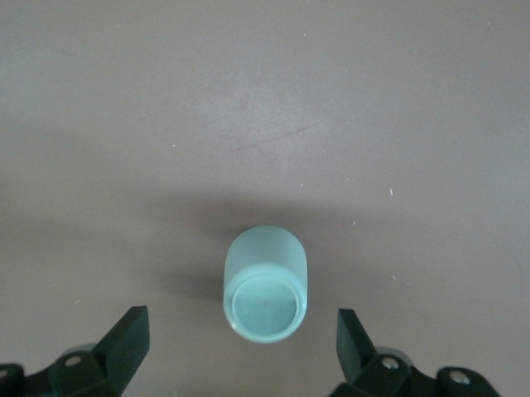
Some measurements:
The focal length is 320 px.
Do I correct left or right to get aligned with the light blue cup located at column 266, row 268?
Right
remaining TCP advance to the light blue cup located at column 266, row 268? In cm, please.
4.9 centimetres
